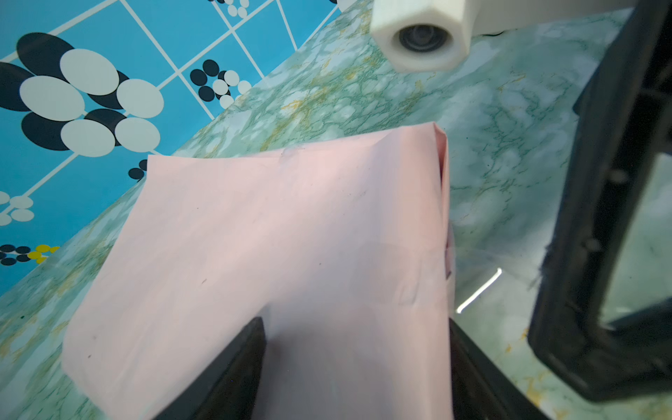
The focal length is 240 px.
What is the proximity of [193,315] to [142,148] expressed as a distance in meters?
0.423

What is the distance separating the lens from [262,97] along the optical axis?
37.9cm

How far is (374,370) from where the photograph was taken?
71 millimetres

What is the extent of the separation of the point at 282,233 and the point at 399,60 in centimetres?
9.2

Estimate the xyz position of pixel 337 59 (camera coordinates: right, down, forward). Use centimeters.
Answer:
(-2.0, -19.0, 35.4)

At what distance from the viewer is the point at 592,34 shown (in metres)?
0.209

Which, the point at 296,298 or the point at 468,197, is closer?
the point at 296,298

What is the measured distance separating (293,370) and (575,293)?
0.288 ft

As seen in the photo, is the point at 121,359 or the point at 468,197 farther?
the point at 468,197

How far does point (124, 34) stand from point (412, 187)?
467mm

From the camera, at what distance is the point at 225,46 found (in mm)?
401

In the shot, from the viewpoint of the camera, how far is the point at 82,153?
36.3cm

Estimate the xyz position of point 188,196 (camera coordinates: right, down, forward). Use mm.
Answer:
(-106, 1, 154)

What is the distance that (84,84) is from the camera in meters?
0.332

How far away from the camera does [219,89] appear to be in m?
0.424

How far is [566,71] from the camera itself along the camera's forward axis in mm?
198

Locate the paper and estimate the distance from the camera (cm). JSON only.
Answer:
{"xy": [272, 236], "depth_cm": 12.1}

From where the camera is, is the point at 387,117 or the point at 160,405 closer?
the point at 160,405
